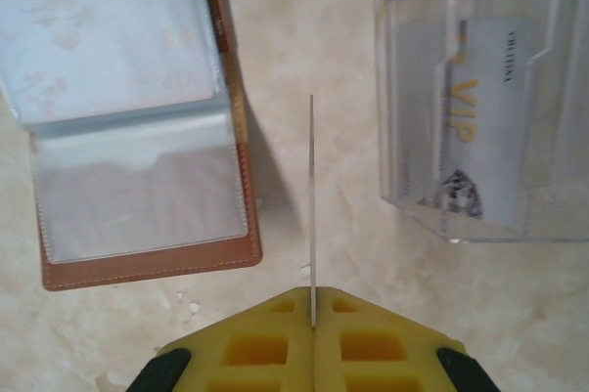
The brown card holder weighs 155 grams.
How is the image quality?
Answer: Slightly soft and hazy, with muted lighting.
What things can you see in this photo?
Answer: There is a brown card holder with clear sleeves, a clear plastic box with a grey card, a thin upright strip, and a yellow gripper.
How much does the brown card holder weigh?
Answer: The brown card holder weighs 155 grams.
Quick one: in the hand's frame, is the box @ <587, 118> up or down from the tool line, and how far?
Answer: 0.7 cm up
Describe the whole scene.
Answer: A yellow gripper reaches in from the bottom over a cream, marbled surface, with a thin strip standing up between its fingers. An open brown holder with clear plastic sleeves lies on the left. On the right is a clear plastic container with a grey card that has gold lettering.
